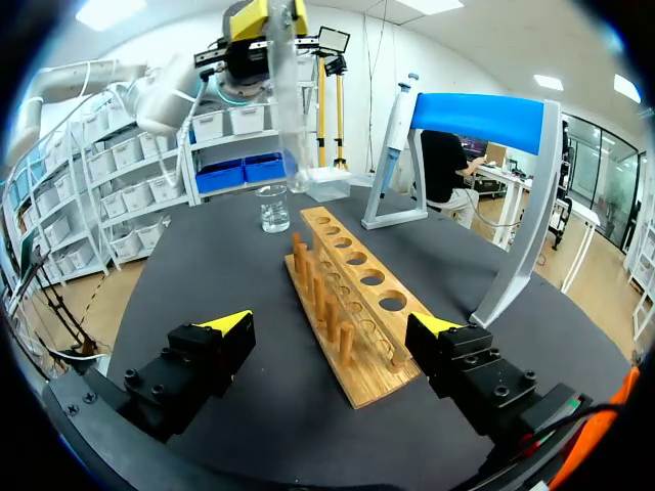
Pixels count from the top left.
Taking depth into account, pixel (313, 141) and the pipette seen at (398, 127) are 209.6 cm apart.
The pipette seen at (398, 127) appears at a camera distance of 30.1 cm.
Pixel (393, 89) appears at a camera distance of 227.2 cm.
